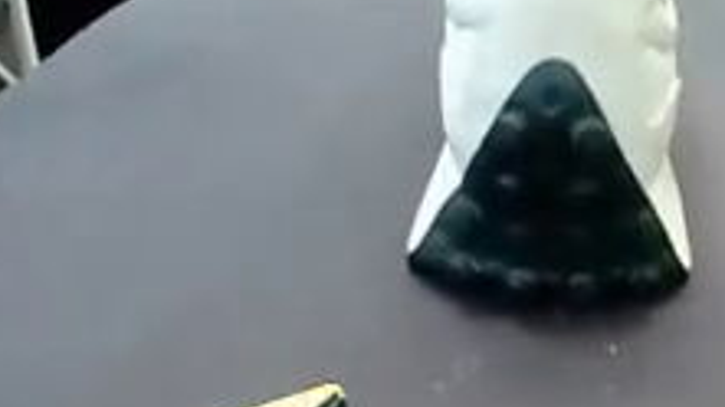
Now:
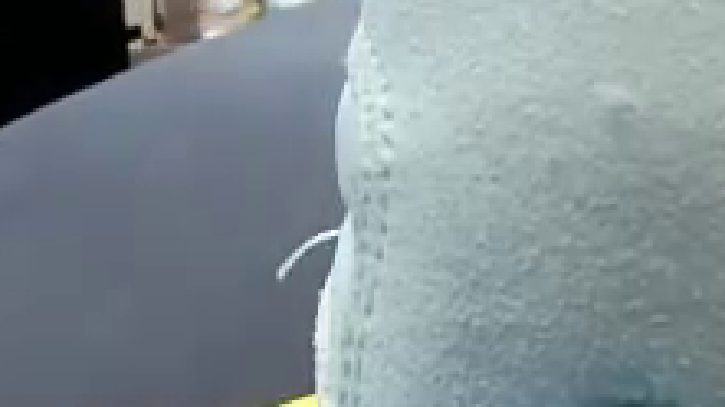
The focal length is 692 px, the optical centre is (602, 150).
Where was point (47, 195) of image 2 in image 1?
[152, 82]
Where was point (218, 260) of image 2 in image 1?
[311, 104]
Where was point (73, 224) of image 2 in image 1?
[188, 97]
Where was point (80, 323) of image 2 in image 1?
[230, 150]
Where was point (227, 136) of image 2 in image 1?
[276, 26]
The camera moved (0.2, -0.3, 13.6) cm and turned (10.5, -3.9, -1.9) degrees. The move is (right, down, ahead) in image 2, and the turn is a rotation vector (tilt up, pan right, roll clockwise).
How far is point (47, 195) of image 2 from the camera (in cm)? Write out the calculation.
Same point in image 1: (152, 82)
Lens distortion: too large to triangulate
Depth ~ 23.4 cm
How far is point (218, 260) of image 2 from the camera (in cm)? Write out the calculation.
Same point in image 1: (311, 104)
Lens distortion: too large to triangulate
Depth ~ 20.3 cm
